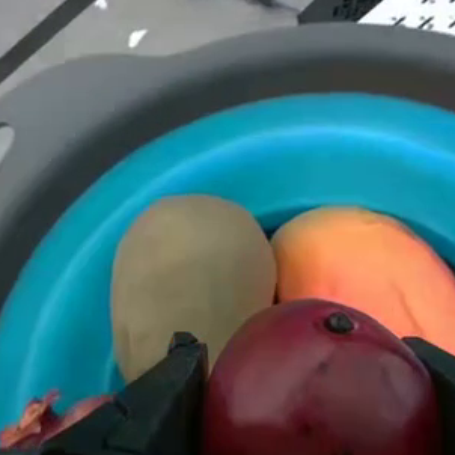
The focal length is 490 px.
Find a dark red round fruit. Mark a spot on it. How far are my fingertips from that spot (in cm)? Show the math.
Where the fingertips would meet: at (306, 355), depth ~ 11.0 cm
Dark red round fruit: at (320, 440), depth ~ 7.3 cm
Ahead = object depth - fingertip depth = 7.3 - 11.0 = -3.7 cm
Right of the fingertips ~ -0.1 cm
Down from the fingertips ~ 0.7 cm
Distance = sqrt(ahead**2 + right**2 + down**2) = sqrt((-3.7)**2 + (-0.1)**2 + 0.7**2) = 3.8 cm
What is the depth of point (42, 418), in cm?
12.3
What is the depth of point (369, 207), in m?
0.151
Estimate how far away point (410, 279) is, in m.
0.133
